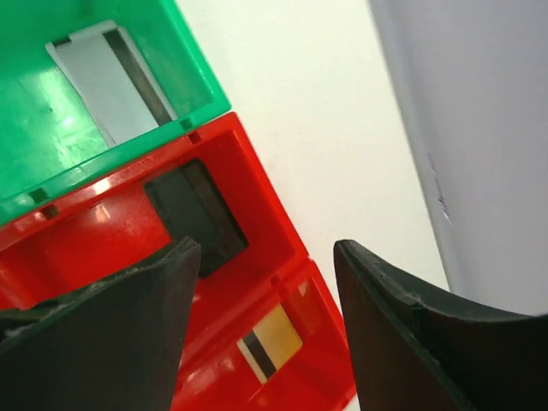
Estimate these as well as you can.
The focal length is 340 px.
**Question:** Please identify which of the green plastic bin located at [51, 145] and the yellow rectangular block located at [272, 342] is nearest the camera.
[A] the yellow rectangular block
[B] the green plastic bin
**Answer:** B

